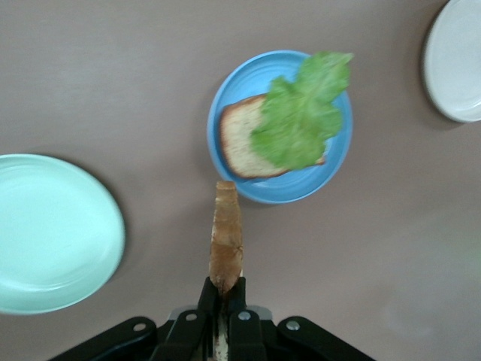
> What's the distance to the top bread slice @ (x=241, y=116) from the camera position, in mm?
369 millimetres
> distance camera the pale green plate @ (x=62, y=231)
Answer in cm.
36.3 centimetres
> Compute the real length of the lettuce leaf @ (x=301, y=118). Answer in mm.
155 millimetres
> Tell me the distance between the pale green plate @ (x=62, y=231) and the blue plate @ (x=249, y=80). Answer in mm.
304 millimetres
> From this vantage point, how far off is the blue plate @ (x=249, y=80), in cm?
37.4 centimetres
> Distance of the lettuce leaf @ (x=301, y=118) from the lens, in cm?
37.3 centimetres
